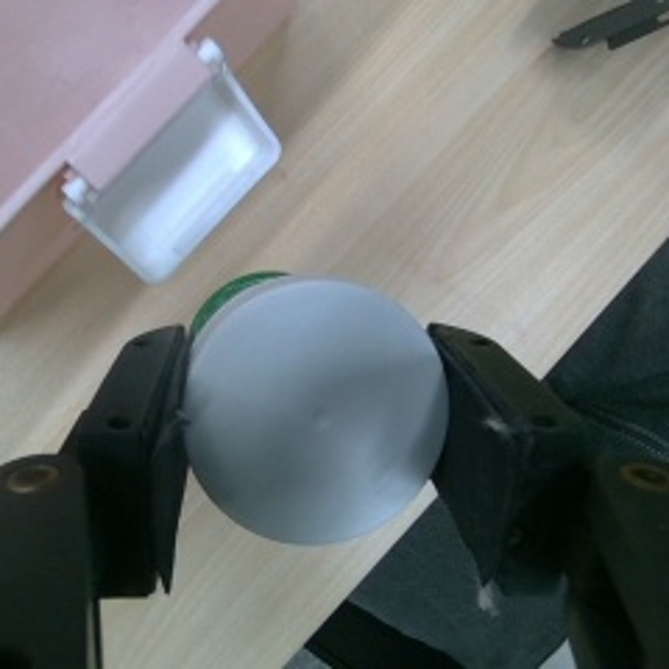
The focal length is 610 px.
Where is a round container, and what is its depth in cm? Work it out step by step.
Location: (316, 405)
Edge pixels: (305, 541), (327, 279)
Apparent span = √((327 - 305)² + (541 - 279)²) = 263 px
True span ≈ 3.9 cm
Distance = focal length × true span / apparent span = 610 × 3.9 / 263 = 9.0 cm
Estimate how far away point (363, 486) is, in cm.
9.1
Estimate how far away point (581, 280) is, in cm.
27.7
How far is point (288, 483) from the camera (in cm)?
9.0
